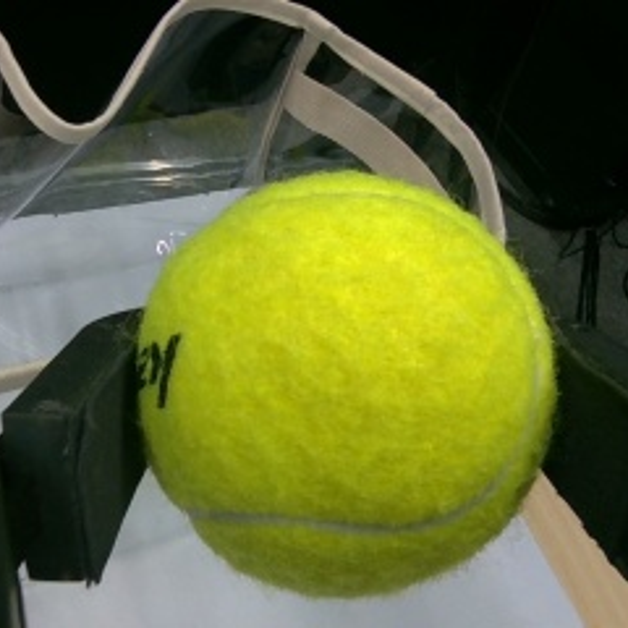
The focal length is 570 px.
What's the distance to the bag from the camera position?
17.7 inches
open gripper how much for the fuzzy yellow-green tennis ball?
2.3 inches
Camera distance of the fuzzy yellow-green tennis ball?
2.8 inches
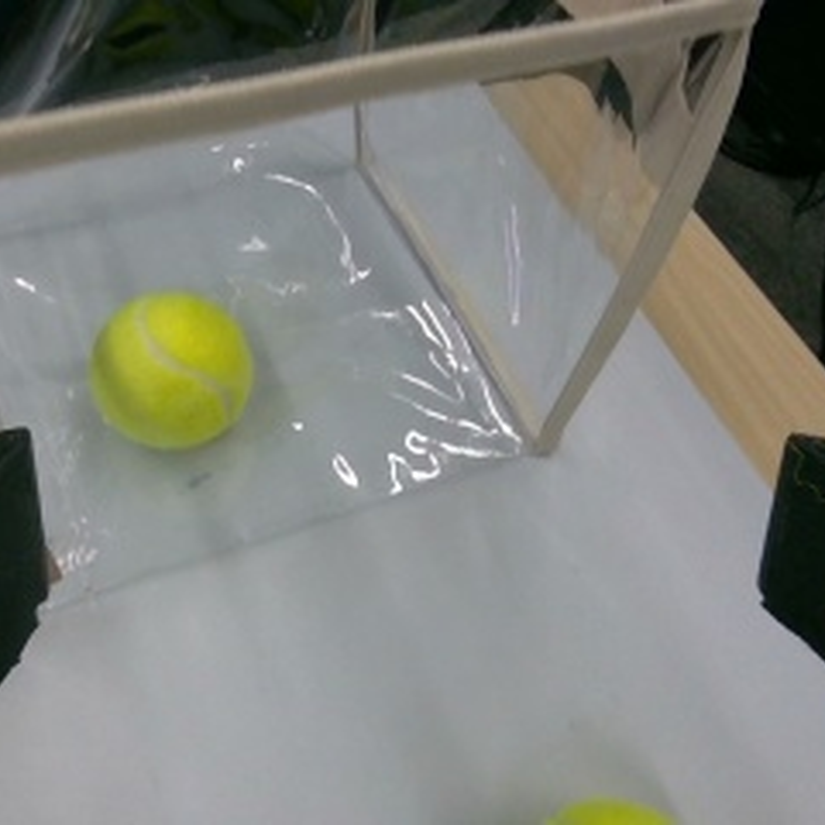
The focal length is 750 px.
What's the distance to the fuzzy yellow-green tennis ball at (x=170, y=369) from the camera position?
11.2 inches
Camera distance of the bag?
17.1 inches
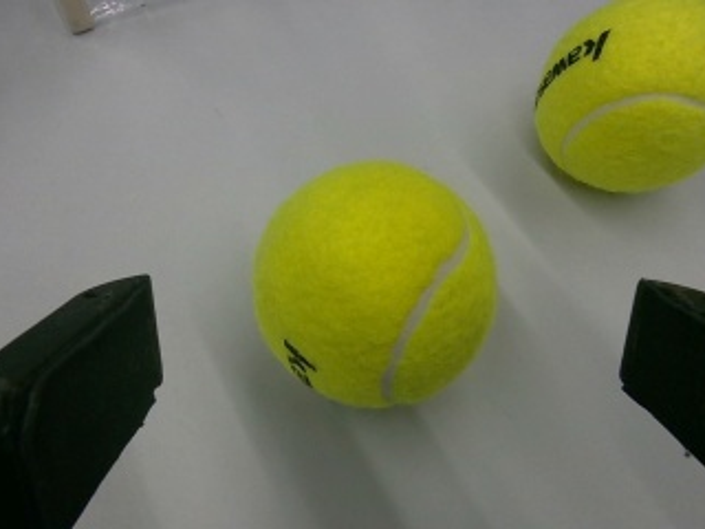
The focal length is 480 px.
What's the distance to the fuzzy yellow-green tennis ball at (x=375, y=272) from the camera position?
4.0 inches
